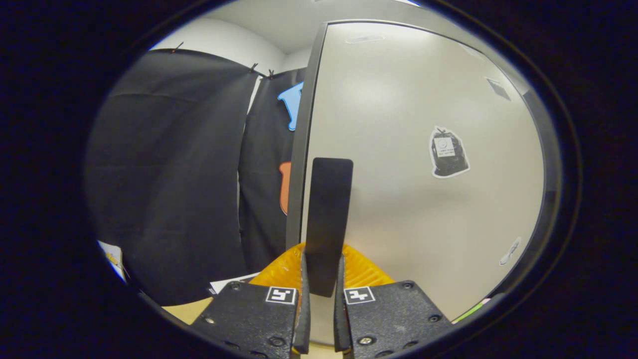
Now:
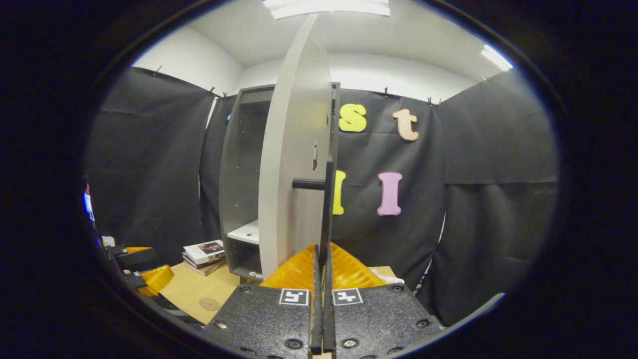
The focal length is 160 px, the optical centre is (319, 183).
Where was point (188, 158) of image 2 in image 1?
[224, 150]
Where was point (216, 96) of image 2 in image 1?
[260, 75]
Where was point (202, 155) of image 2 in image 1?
[242, 146]
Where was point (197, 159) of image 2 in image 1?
[235, 151]
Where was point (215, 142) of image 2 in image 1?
[260, 131]
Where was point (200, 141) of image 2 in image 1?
[240, 129]
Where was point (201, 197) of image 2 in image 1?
[241, 200]
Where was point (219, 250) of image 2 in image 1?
hidden
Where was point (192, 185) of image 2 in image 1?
[228, 185]
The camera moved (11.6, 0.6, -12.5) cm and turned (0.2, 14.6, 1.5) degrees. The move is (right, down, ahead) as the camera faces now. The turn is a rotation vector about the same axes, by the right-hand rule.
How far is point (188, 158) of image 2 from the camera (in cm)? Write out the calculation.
Same point in image 1: (224, 150)
Lens distortion: too large to triangulate
Estimated depth ≈ 44.9 cm
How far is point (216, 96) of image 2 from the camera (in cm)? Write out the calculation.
Same point in image 1: (260, 75)
Lens distortion: too large to triangulate
Estimated depth ≈ 44.5 cm
